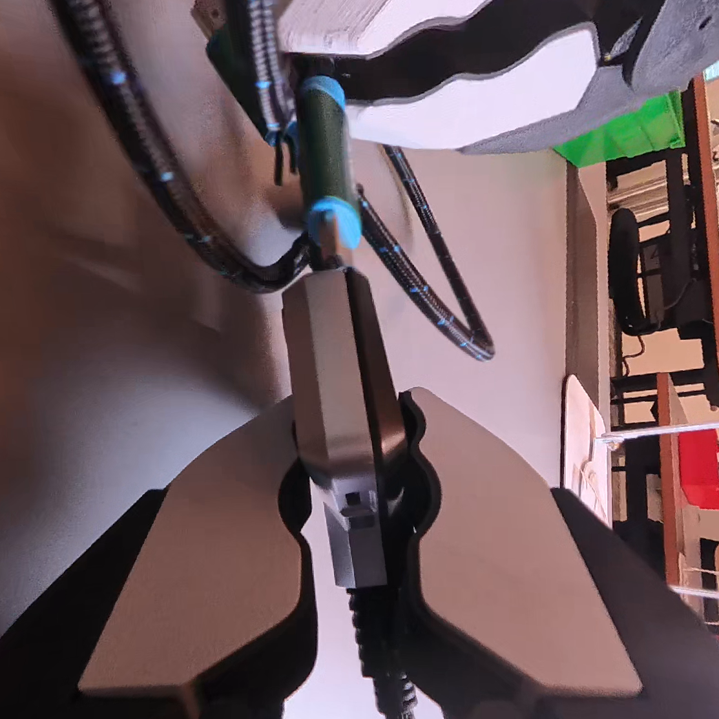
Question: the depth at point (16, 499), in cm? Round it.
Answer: 11 cm.

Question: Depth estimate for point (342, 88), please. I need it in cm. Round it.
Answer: 12 cm.

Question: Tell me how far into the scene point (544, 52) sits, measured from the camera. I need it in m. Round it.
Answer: 0.14 m.

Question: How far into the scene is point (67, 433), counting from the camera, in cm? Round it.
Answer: 12 cm.

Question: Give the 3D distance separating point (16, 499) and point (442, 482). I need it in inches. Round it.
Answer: 4 in.

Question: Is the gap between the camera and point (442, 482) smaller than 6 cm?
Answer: No.

